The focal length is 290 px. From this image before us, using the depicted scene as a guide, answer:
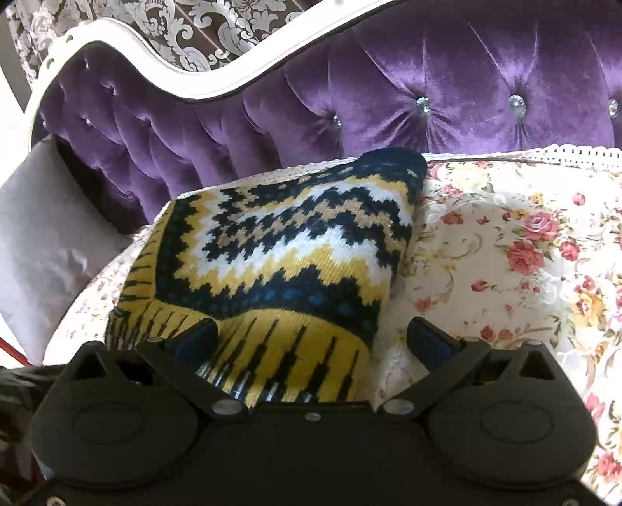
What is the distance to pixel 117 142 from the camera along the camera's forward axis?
0.449 meters

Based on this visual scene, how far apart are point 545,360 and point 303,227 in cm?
13.0

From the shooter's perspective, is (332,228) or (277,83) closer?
(332,228)

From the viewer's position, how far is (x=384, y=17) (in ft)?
0.597

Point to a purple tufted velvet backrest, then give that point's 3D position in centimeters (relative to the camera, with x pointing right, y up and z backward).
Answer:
(428, 86), at (9.3, 13.9, -19.5)

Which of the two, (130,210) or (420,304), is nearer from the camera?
(420,304)

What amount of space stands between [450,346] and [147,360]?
0.318ft

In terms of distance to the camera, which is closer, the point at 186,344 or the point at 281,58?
the point at 186,344

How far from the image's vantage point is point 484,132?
191 mm

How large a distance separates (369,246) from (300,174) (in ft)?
0.606

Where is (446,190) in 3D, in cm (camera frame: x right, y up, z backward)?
(9.7, 4.8, -19.4)

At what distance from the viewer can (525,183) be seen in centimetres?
16.2

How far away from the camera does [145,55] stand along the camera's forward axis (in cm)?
35.8

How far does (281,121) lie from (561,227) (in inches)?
11.47

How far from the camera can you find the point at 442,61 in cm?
17.3

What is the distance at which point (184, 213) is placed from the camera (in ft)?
0.732

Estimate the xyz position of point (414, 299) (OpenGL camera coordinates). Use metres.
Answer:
(0.053, -0.024, -0.148)

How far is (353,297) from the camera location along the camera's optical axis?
0.396ft

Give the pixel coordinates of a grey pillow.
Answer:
(47, 234)
